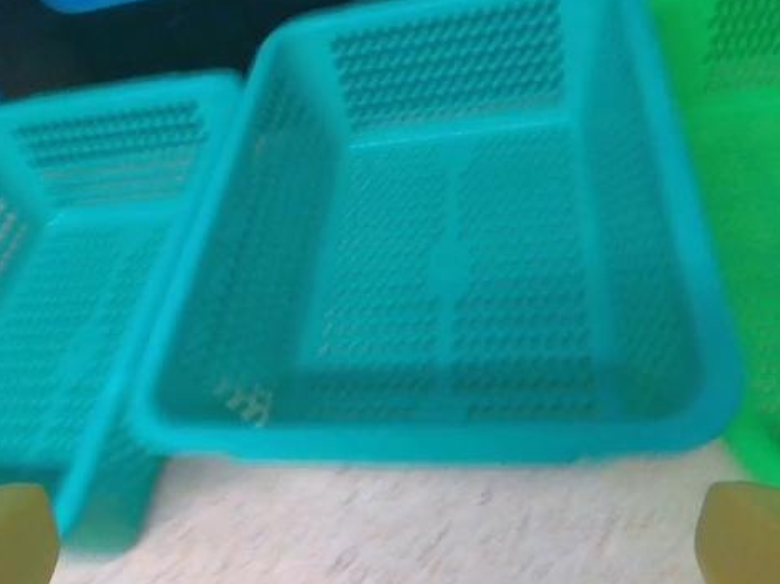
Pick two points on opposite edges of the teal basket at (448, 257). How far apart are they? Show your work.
Actual span ~ 25.8 cm
Edges: (183, 250), (697, 200)
Span in the image = sqrt((697 - 183)**2 + (250 - 200)**2) = 516 px
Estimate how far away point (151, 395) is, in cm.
30.0
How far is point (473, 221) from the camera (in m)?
0.45
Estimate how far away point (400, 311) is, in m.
0.42
